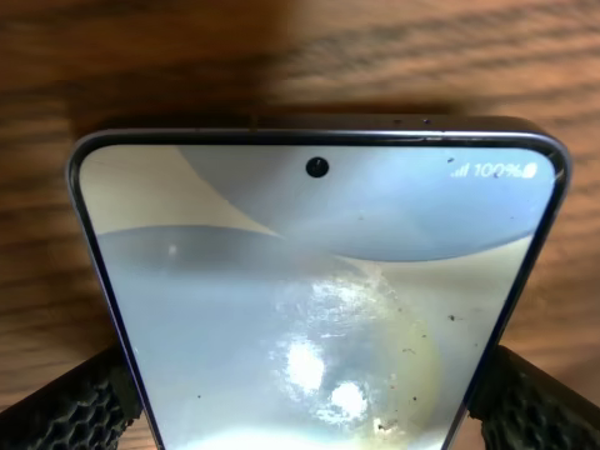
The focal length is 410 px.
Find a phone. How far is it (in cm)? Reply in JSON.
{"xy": [316, 243], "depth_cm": 6.8}
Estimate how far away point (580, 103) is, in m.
0.078
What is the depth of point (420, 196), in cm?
6.4
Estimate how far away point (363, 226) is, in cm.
6.6
